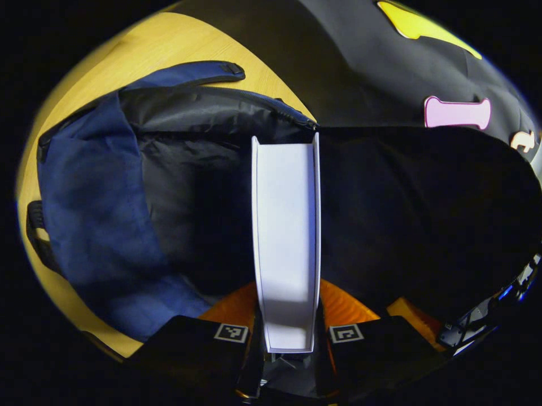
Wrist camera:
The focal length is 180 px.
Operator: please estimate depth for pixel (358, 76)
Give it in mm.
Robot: approximately 276 mm
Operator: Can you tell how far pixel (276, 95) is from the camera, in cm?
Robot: approximately 34.7 cm
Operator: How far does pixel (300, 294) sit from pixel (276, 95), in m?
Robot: approximately 0.431 m
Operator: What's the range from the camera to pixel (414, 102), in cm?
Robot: approximately 27.7 cm
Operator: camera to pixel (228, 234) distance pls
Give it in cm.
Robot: approximately 18.6 cm
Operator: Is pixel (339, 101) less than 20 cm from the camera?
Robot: no
